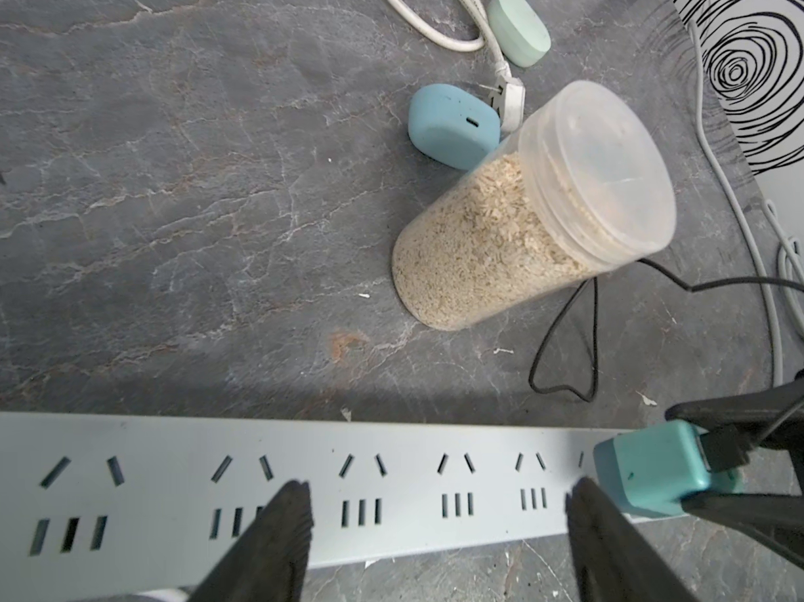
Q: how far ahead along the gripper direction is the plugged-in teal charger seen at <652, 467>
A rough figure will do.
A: 73 mm
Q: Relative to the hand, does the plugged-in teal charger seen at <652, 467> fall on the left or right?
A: Right
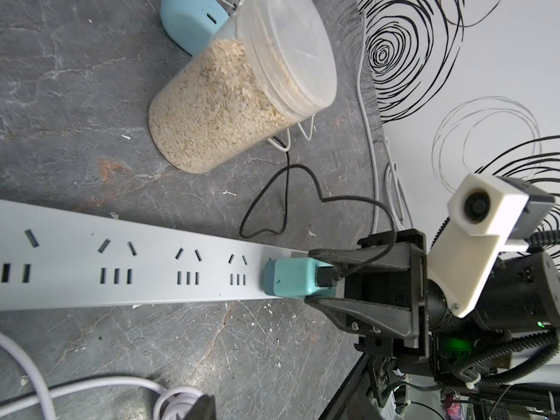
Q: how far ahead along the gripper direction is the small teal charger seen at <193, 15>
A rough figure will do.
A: 196 mm
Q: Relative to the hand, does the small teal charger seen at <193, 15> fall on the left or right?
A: Left
